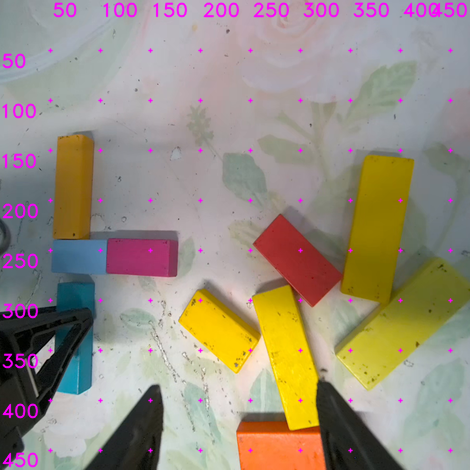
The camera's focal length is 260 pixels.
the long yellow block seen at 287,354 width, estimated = 30 millimetres
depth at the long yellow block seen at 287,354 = 187 millimetres
